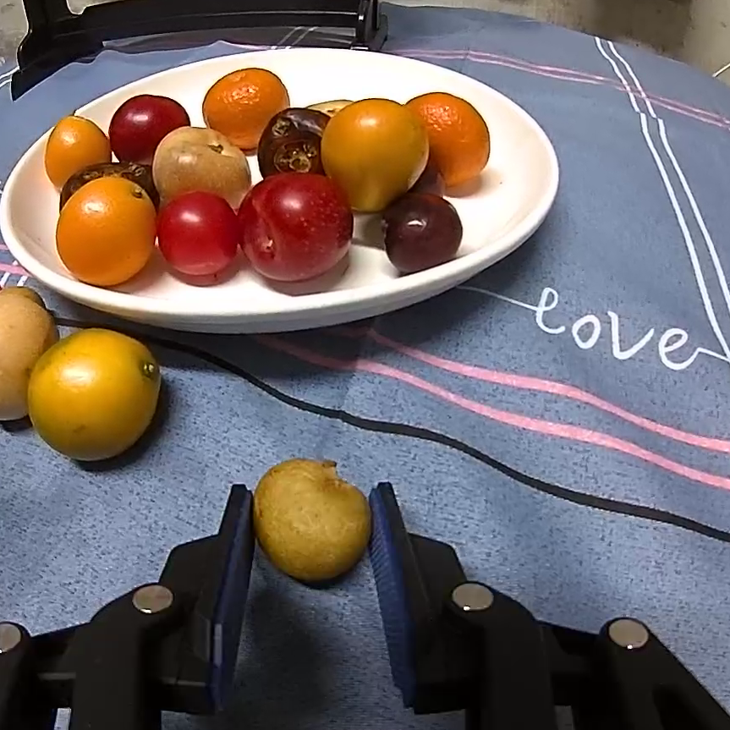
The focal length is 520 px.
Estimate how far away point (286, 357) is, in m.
0.17
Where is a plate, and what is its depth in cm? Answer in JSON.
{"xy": [516, 154], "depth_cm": 22.1}
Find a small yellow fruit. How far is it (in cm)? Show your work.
Location: (312, 518)
Edges: (312, 459), (312, 584)
Size in pixels = 584 − 459 = 125 px
Actual size ≈ 2.9 cm
Depth = focal length × actual size ÷ size in pixels = 520 × 2.9 ÷ 125 = 12.1 cm
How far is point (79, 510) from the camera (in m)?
0.14
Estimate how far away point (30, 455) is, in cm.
15.4
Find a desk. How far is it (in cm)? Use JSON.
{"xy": [617, 492], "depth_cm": 13.1}
